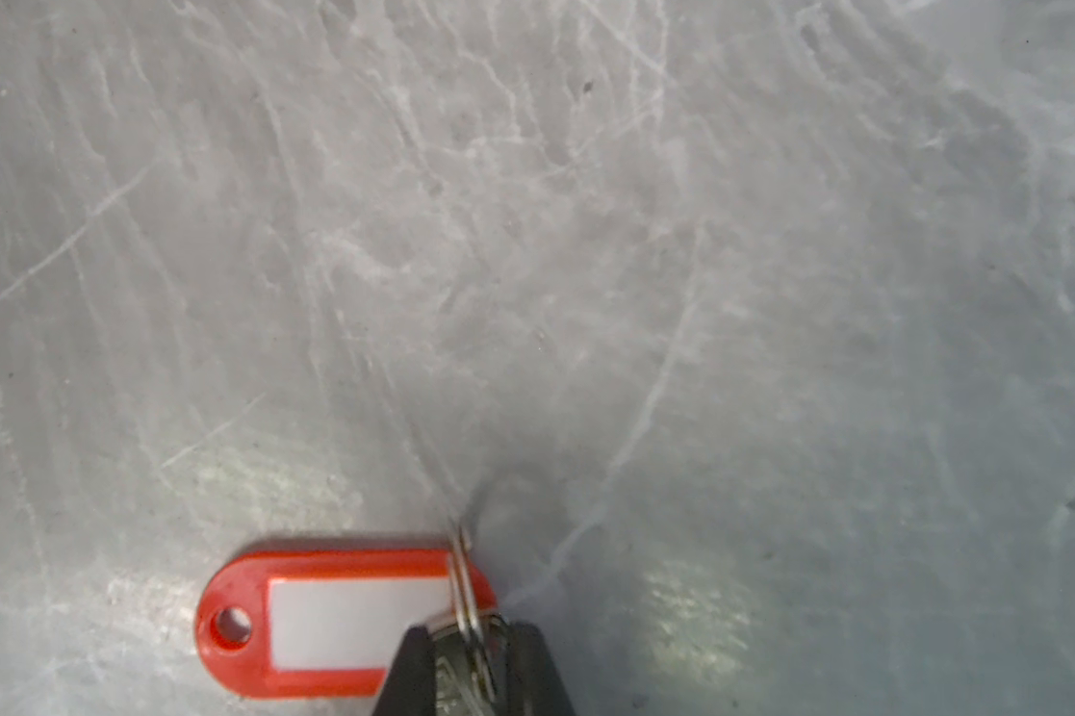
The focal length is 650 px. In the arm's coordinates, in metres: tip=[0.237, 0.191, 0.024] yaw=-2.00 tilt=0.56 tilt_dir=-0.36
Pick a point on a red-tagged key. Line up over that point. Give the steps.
Red-tagged key: at (302, 617)
Going straight down, the gripper lands at: (465, 625)
Gap right in the image ≈ -0.026 m
Gap up in the image ≈ 0.002 m
Image right, in the arm's axes = (cos(yaw), sin(yaw)) = (cos(-2.00), sin(-2.00)) = (-0.416, -0.909)
Image up, in the arm's axes = (-sin(yaw), cos(yaw)) = (0.909, -0.416)
Move = gap right × image right + gap up × image up = -0.026 × (-0.416, -0.909) + 0.002 × (0.909, -0.416) = (0.013, 0.023) m
Goal = tip + move = (0.237, 0.191) + (0.013, 0.023) = (0.250, 0.214) m
Distance to move = √(0.013² + 0.023²) = 0.026 m
Lined up before moving (within 0.02 m)? 0.026 ≥ 0.02, so no
